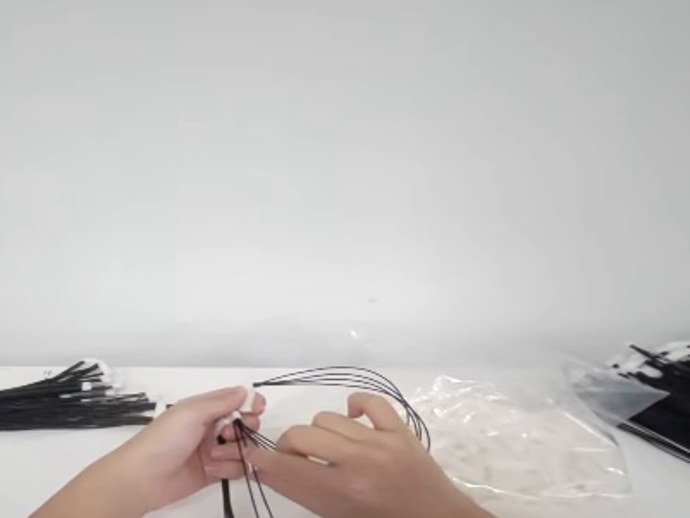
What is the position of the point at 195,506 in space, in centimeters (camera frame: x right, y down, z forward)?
(-11.2, 25.4, 38.3)

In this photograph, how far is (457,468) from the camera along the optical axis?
42.0 centimetres

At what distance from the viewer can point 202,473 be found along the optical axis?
0.338 m

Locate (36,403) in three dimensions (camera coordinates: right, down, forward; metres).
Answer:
(-0.299, 0.189, 0.463)

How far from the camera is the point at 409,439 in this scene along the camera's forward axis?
0.328m

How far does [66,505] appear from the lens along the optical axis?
27.2 cm

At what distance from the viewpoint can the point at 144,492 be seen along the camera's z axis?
0.299 m

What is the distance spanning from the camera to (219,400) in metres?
0.350

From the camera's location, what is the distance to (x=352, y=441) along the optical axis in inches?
12.29

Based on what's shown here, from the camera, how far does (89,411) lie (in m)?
0.462

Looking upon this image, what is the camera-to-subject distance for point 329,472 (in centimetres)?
29.2
